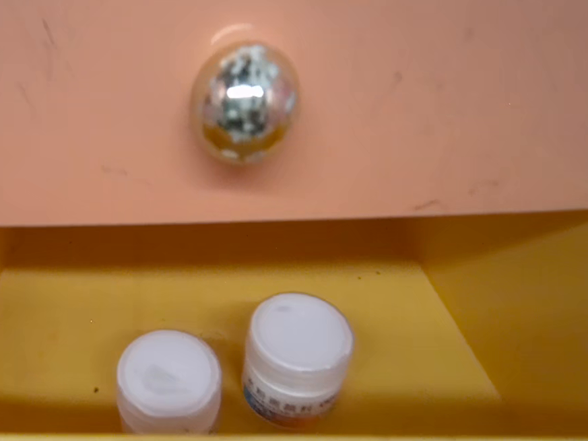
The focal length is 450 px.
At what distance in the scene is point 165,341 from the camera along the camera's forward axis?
0.142 m

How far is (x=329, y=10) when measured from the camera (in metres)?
0.102

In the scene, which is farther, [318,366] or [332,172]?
[318,366]

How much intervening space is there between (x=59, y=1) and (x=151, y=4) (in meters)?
0.019

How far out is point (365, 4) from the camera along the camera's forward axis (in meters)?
0.104

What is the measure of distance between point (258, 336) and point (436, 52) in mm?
87

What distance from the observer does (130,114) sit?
10.2 centimetres

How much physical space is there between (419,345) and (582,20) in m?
0.129

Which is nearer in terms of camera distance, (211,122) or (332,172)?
(211,122)

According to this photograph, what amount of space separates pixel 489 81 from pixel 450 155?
15mm

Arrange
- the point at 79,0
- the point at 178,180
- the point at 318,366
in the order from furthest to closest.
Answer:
the point at 318,366 > the point at 178,180 > the point at 79,0

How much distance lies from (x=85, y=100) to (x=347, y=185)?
6.5cm

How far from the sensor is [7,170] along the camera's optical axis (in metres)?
0.100

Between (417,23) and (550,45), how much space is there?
0.028 m

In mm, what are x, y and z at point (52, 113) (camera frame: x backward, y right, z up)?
(-97, -55, 24)

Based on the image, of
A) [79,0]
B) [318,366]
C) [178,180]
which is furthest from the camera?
[318,366]

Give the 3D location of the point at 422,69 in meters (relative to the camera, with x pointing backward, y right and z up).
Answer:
(-0.113, 0.024, 0.029)

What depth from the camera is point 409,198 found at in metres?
0.129

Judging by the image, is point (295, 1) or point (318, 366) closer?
point (295, 1)

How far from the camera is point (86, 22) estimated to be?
0.091 meters

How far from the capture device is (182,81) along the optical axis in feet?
0.332

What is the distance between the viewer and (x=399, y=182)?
0.414 ft

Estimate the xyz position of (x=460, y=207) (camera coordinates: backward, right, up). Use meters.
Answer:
(-0.135, 0.038, 0.002)
